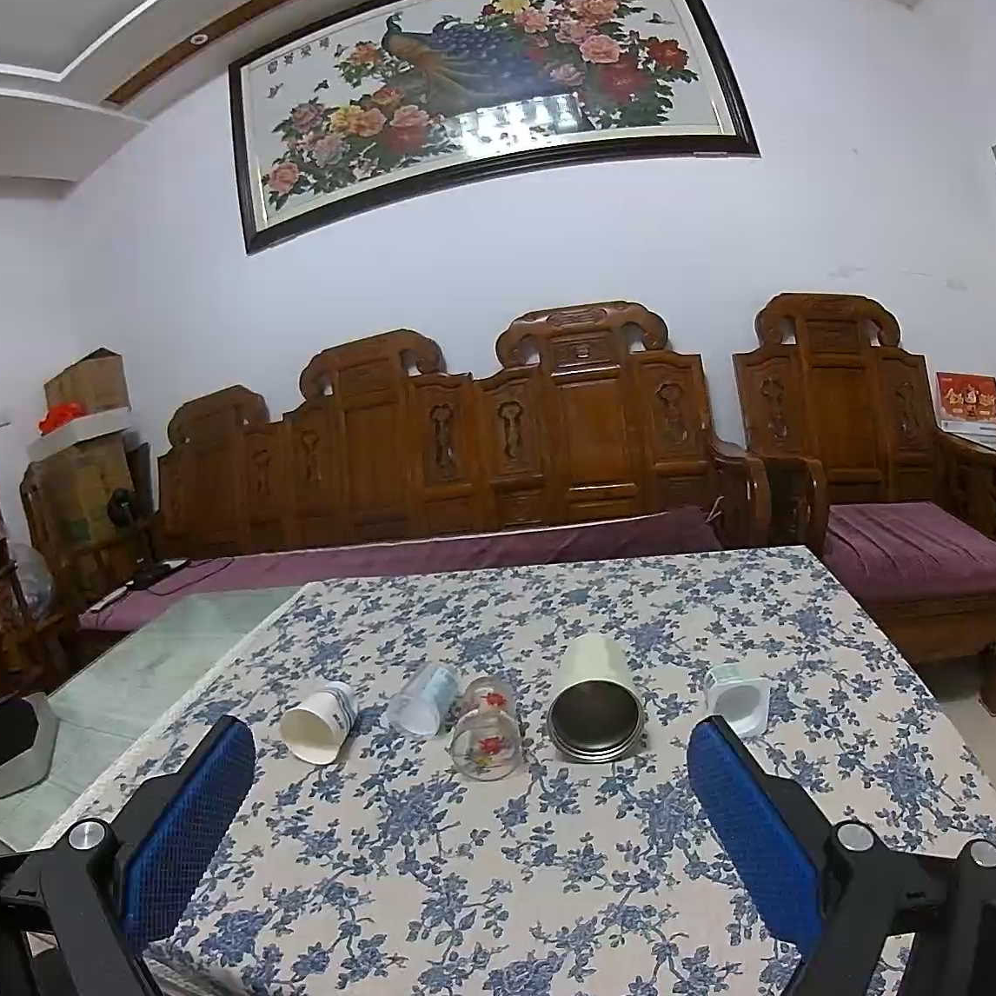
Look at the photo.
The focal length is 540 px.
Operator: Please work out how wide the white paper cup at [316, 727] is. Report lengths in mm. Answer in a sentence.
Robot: To grasp the white paper cup at [316, 727], the gripper must open about 62 mm.
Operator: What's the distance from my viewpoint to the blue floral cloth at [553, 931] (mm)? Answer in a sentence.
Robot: The blue floral cloth at [553, 931] has a depth from the camera of 314 mm.
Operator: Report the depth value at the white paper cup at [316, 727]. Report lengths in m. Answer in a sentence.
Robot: The white paper cup at [316, 727] lies at roughly 0.527 m from the camera.
